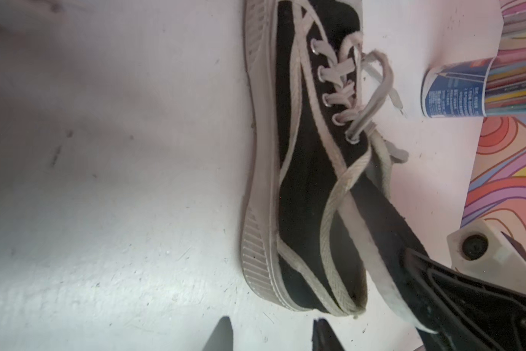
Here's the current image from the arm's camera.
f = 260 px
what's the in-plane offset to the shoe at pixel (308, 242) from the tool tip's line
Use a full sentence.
In the wrist camera view, aligning the jaws with the shoe at pixel (308, 242) takes a move of 0.021 m to the right and 0.000 m up.
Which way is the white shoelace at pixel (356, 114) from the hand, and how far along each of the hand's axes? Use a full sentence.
In the end effector's own frame, reaching the white shoelace at pixel (356, 114) takes a move of 0.050 m to the right, 0.058 m up and 0.085 m forward.
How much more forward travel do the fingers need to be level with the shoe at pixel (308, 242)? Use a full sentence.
The approach-axis offset between the TCP and the shoe at pixel (308, 242) is 0.050 m.
